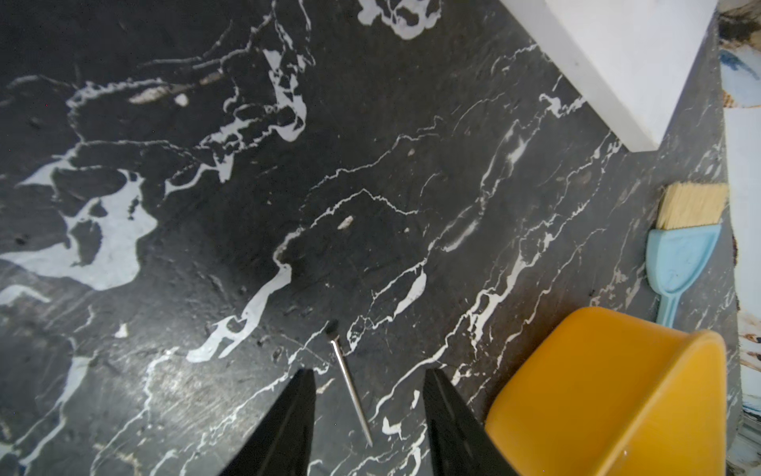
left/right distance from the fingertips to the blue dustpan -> Best guess: 28.4 cm to the right.
